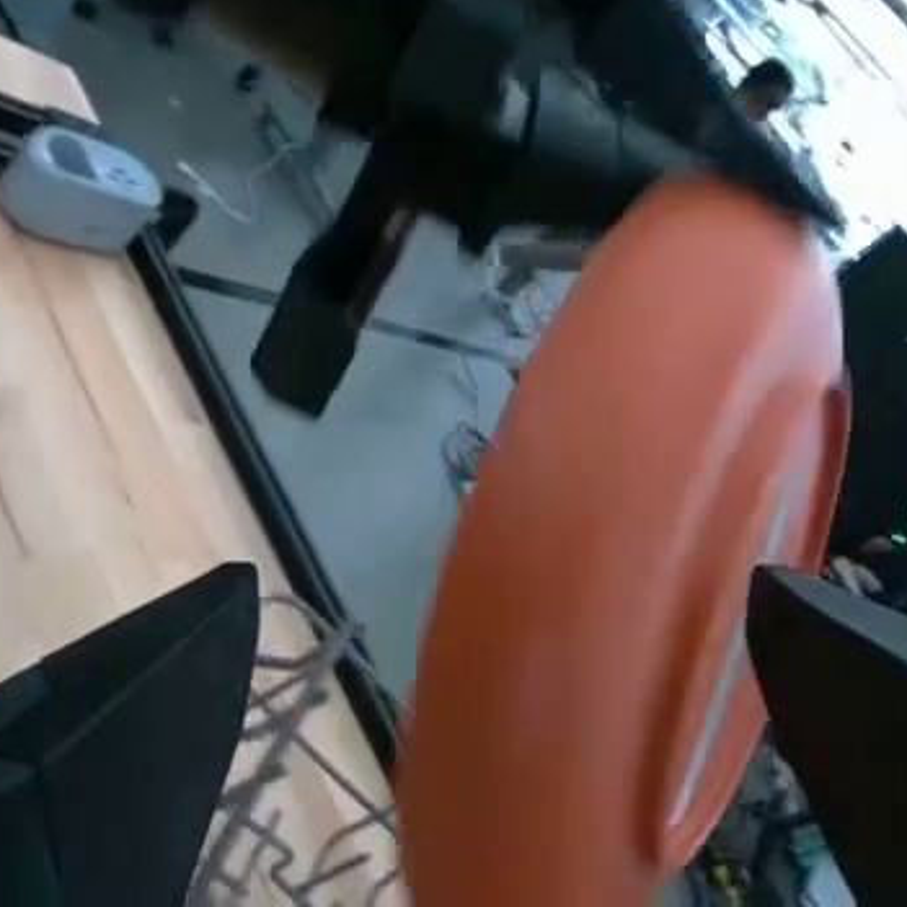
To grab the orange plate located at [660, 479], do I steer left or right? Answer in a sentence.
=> Aligning the TCP with the orange plate requires a shift to the right.
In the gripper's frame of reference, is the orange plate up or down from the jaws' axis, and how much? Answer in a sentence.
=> The up/down offset of the orange plate from the tool axis, in the gripper's frame, is 0.003 m up.
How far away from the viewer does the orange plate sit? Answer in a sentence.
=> Looking through the camera, the orange plate is about 0.134 m away.
